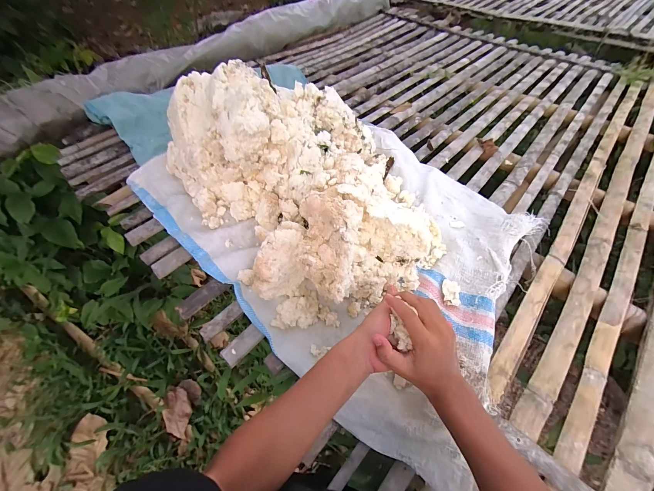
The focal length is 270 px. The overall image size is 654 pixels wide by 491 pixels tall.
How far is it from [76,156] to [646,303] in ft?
4.933

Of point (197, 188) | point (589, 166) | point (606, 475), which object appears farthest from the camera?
point (589, 166)

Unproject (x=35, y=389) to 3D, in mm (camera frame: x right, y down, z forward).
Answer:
(-1261, 622, 1186)

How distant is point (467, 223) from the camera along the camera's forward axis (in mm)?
686

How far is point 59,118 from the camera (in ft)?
2.751

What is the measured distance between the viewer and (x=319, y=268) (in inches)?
18.46

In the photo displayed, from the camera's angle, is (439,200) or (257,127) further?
(439,200)

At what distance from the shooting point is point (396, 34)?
1422 mm

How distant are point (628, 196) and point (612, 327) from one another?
0.445m

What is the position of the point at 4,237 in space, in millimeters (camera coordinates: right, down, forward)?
(-1323, -32, 1124)

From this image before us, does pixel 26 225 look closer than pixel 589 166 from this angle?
No

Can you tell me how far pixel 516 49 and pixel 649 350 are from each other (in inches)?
54.76

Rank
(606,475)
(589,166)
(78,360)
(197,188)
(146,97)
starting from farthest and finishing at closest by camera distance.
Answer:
(78,360)
(146,97)
(589,166)
(197,188)
(606,475)

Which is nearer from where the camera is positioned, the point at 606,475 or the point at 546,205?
the point at 606,475

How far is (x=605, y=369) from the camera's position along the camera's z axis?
19.26 inches

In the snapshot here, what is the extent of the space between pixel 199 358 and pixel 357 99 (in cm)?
131.7

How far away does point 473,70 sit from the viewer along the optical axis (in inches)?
46.65

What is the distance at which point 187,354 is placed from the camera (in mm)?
1261

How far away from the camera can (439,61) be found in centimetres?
122.8

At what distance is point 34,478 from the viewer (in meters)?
1.061

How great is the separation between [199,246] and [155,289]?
3.014 feet

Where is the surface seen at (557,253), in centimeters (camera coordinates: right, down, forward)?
(51.3, 1.8, 61.2)

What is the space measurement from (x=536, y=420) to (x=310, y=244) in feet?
1.542
